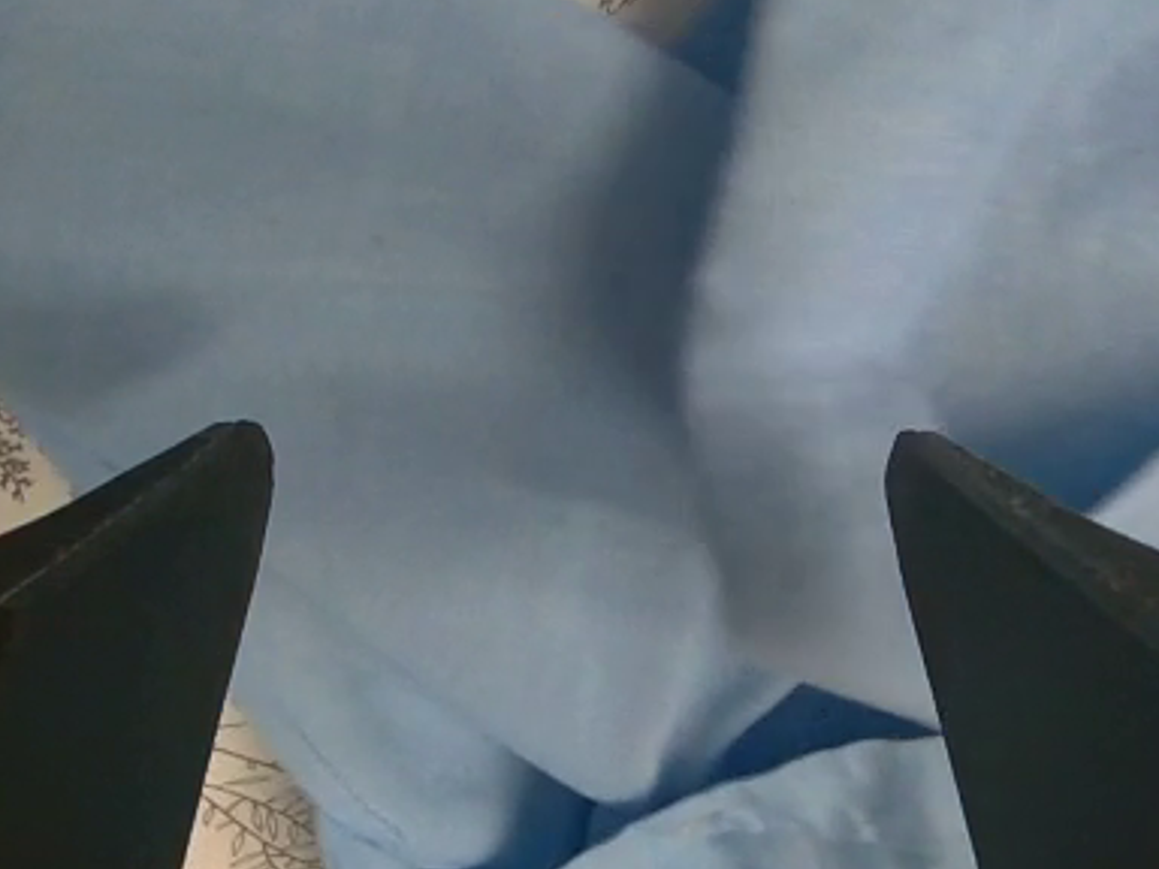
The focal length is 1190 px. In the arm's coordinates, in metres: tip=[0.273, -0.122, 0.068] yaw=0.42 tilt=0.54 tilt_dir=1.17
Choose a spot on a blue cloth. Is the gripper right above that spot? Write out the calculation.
Blue cloth: at (1048, 158)
Going straight down, the gripper lands at: (465, 299)
Gap right in the image ≈ 0.102 m
Gap up in the image ≈ 0.012 m
Image right, in the arm's axes = (cos(yaw), sin(yaw)) = (cos(0.42), sin(0.42)) = (0.913, 0.408)
Image up, in the arm's axes = (-sin(yaw), cos(yaw)) = (-0.408, 0.913)
Move = gap right × image right + gap up × image up = 0.102 × (0.913, 0.408) + 0.012 × (-0.408, 0.913) = (0.088, 0.053) m
Target = tip + move = (0.273, -0.122) + (0.088, 0.053) = (0.361, -0.069) m
Distance to move = √(0.088² + 0.053²) = 0.103 m
Lined up (within 0.02 m)? 0.103 ≥ 0.02, so no
